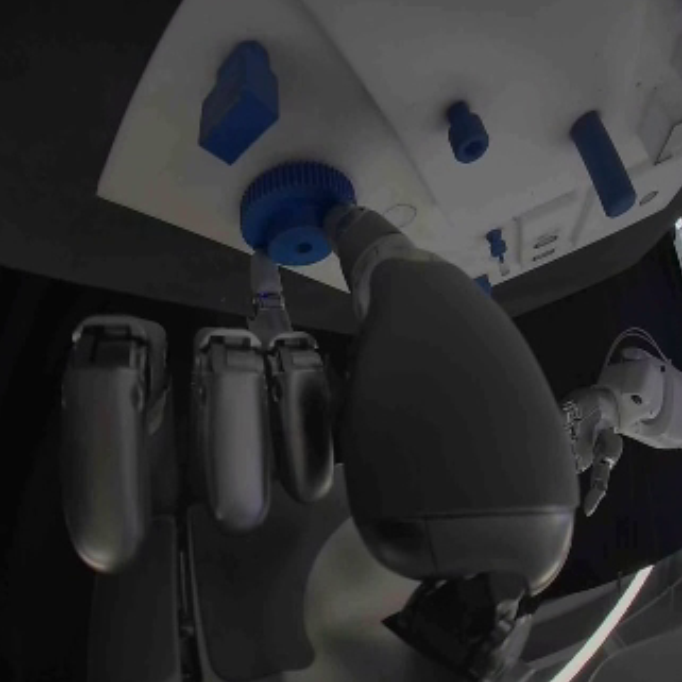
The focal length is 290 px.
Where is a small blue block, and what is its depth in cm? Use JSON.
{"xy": [239, 98], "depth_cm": 6.2}
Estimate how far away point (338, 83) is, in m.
0.090
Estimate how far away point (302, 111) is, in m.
0.099
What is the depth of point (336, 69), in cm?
8.5
